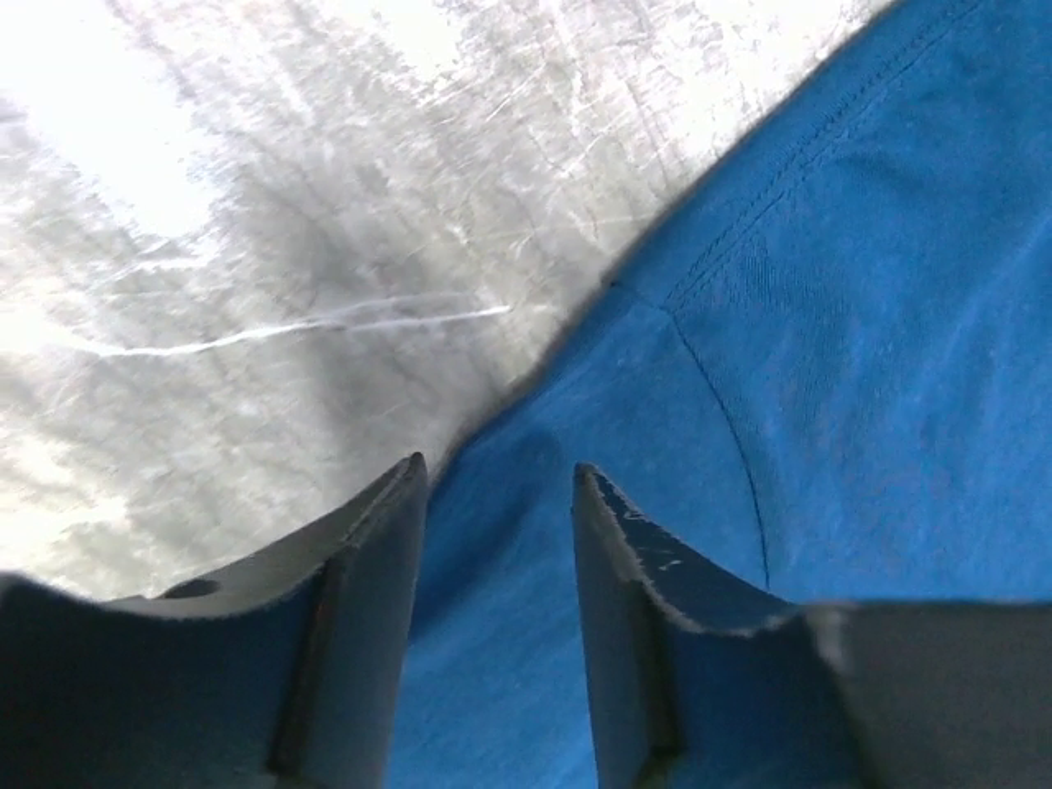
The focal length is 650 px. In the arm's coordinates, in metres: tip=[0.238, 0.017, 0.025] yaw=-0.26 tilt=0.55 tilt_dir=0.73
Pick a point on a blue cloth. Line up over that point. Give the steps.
Blue cloth: at (809, 377)
Going straight down, the gripper lands at: (483, 448)
Error right in the image ≈ 0.093 m
Error up in the image ≈ 0.009 m
Image right, in the arm's axes = (cos(yaw), sin(yaw)) = (cos(-0.26), sin(-0.26)) = (0.966, -0.257)
Image up, in the arm's axes = (-sin(yaw), cos(yaw)) = (0.257, 0.966)
Move = error right * image right + error up * image up = 0.093 * (0.966, -0.257) + 0.009 * (0.257, 0.966) = (0.092, -0.015) m
Goal = tip + move = (0.238, 0.017) + (0.092, -0.015) = (0.330, 0.002) m
Distance to move = sqrt(0.092^2 + (-0.015)^2) = 0.093 m
Lined up before moving (within 0.02 m)? 0.093 >= 0.02, so no
